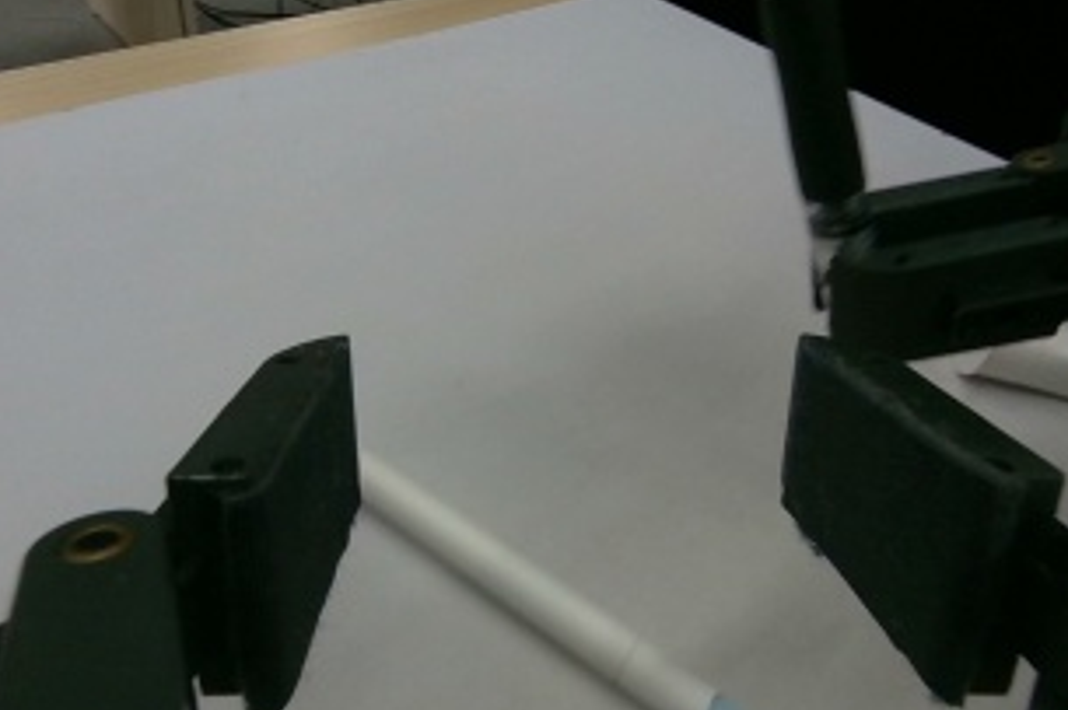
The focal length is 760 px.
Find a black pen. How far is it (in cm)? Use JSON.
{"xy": [796, 1], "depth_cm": 12.2}
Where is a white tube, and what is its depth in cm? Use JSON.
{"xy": [677, 697], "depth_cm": 17.9}
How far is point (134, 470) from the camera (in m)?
0.218
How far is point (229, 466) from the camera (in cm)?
7.2
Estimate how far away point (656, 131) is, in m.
0.413
